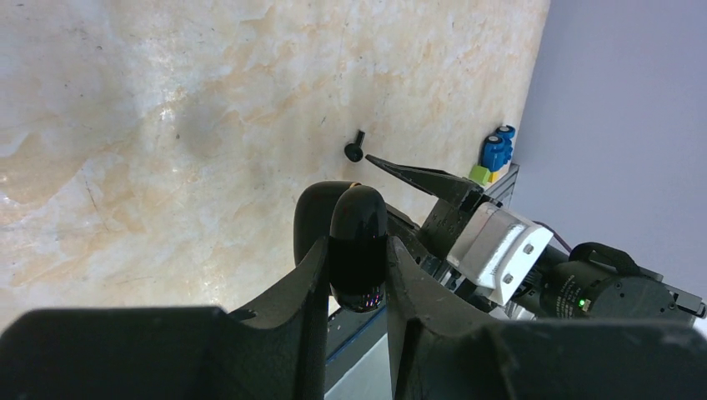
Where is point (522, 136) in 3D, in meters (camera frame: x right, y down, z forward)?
(0.375, -0.147, 0.826)

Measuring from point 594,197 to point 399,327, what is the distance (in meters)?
0.850

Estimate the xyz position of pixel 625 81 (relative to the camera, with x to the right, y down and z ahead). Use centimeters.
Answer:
(49.8, -22.2, 66.6)

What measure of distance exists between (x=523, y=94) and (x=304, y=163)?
0.586m

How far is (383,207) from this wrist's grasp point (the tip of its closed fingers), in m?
0.020

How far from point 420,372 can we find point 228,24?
0.721 feet

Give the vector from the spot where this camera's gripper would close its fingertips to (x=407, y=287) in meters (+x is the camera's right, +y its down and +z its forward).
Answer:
(0.012, 0.003, -0.056)

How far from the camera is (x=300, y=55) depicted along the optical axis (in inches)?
10.25

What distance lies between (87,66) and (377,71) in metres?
0.227

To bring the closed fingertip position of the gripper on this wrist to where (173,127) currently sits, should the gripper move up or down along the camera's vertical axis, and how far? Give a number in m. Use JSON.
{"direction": "up", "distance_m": 0.061}

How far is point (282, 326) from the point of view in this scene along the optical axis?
0.201 ft

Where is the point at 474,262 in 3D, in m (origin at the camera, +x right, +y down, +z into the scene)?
(0.062, 0.033, 0.193)

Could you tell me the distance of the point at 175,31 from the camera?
0.191 meters

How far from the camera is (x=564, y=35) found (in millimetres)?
698

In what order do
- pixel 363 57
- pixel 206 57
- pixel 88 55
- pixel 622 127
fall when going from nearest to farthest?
pixel 88 55
pixel 206 57
pixel 363 57
pixel 622 127

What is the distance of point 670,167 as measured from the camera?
2.195 ft

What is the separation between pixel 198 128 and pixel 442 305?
193 mm

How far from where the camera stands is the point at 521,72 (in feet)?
2.149

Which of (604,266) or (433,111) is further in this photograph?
(433,111)

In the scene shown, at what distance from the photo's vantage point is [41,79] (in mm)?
156

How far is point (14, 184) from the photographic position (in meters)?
0.161

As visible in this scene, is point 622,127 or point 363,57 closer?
point 363,57

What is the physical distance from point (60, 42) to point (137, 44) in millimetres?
31

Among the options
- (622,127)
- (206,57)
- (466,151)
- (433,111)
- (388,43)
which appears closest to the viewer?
(206,57)

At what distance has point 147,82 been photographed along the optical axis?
18.8 cm

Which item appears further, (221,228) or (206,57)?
(221,228)

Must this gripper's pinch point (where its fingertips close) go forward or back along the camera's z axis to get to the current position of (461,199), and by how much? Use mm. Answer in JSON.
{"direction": "forward", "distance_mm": 99}
